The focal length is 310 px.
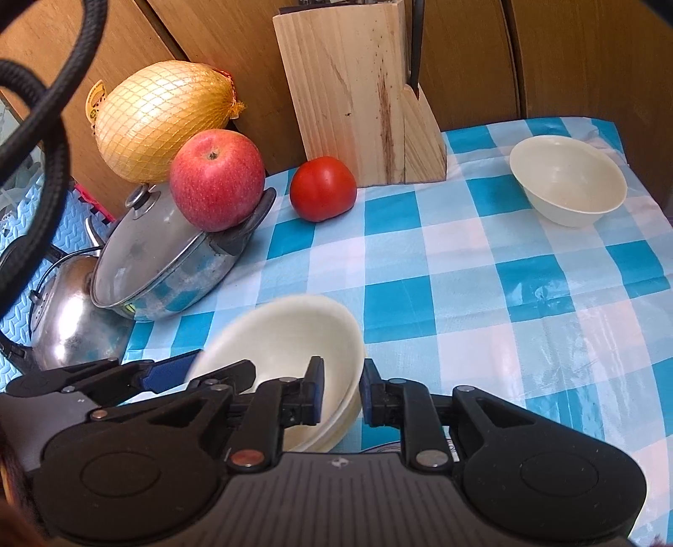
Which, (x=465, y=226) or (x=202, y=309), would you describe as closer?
(x=465, y=226)

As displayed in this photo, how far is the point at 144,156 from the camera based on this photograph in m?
0.26

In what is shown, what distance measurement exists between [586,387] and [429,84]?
1.176 feet

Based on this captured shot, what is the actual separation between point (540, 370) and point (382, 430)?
0.12m

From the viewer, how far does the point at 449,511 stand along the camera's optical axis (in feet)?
0.13

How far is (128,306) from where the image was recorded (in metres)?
0.28

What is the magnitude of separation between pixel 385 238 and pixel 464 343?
0.427ft

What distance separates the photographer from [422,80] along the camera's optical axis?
1.010ft

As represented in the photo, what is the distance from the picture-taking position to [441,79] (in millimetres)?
302

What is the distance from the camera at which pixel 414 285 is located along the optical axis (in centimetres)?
25.6

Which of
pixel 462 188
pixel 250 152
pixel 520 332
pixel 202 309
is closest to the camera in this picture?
pixel 520 332

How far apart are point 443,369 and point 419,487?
0.17 m

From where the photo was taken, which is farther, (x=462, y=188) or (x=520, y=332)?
(x=462, y=188)

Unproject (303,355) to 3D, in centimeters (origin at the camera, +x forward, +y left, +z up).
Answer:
(18.0, 2.1, -3.7)

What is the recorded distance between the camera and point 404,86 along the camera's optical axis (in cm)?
24.2

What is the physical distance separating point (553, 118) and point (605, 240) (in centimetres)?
21.3

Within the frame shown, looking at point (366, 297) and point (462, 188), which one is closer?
point (366, 297)

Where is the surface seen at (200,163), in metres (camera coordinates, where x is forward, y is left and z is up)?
(0.212, 0.108, 0.100)

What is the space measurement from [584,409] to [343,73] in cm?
33.3

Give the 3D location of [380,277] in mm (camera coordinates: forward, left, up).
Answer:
(273, -36, 13)

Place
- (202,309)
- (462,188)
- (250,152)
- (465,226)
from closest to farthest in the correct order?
(250,152) → (465,226) → (462,188) → (202,309)

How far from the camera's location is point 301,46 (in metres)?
0.22

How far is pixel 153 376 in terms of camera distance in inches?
6.34
